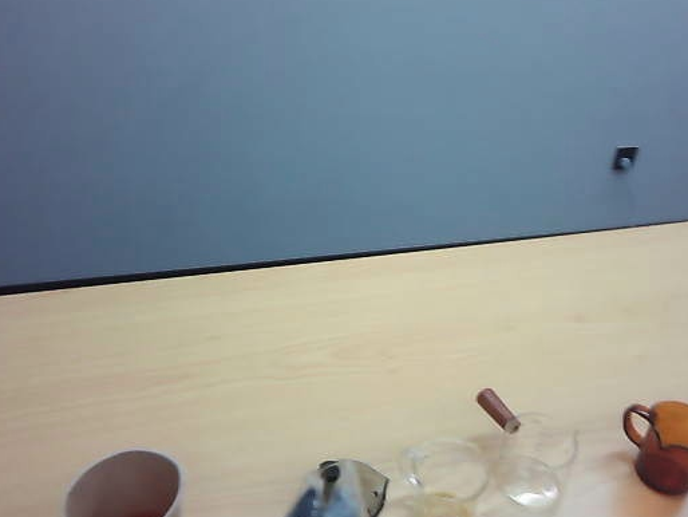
| the point at (234, 468) vs the point at (643, 391) nearer | The point at (234, 468). |
| the point at (458, 224) camera distance | 222cm. |
| farther of the point at (541, 236) and the point at (202, 105) | The point at (541, 236). |
| distance camera to the point at (561, 52) | 192cm. |
| the point at (185, 328) camera depth | 70cm. |
| the point at (458, 224) distance from the point at (541, 236) | 39cm. |
| 3D dist the point at (643, 391) to the point at (185, 328) | 50cm. |
